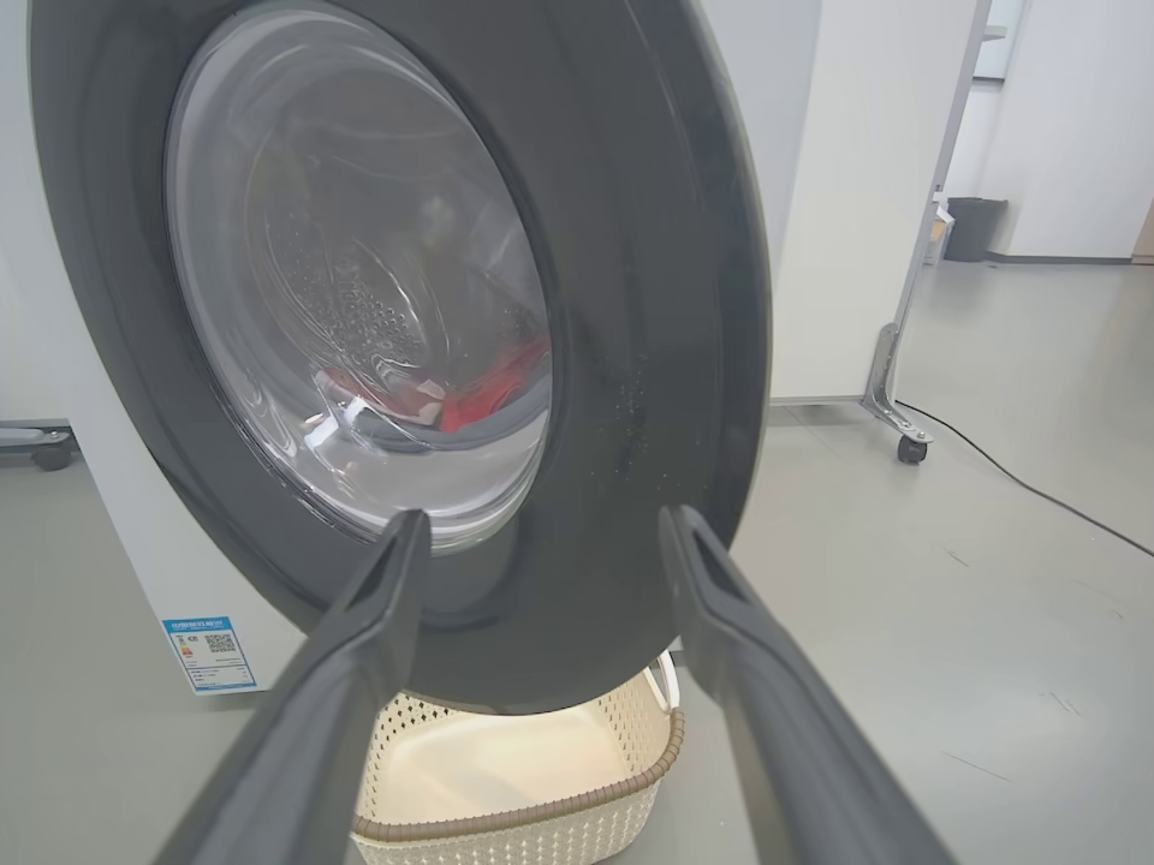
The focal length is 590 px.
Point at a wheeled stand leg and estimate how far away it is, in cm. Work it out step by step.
Position in the image: (878, 404)
Endpoints: (875, 353), (910, 463)
Apparent size = √((910 - 875)² + (463 - 353)²) = 115 px
Real size ≈ 22.4 cm
Depth = focal length × real size / apparent size = 590 × 22.4 / 115 = 114.9 cm
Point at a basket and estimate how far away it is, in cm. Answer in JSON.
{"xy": [493, 788], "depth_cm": 51.9}
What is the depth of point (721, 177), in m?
0.154
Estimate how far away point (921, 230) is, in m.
1.014
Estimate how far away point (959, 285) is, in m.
2.225
